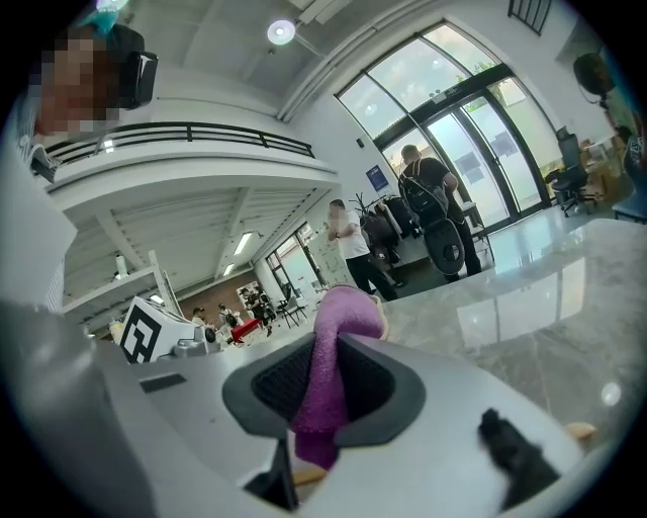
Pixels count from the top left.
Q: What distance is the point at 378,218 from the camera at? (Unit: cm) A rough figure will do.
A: Roughly 230 centimetres from the viewpoint.
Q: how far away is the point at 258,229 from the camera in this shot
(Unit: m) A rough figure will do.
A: 3.92 metres, roughly.
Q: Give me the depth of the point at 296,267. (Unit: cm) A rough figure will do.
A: Close to 502 centimetres.
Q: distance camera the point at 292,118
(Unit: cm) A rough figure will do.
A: About 324 centimetres.
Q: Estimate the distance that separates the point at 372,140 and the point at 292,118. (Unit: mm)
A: ~2366 millimetres
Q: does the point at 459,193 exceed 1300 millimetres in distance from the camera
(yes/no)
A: yes
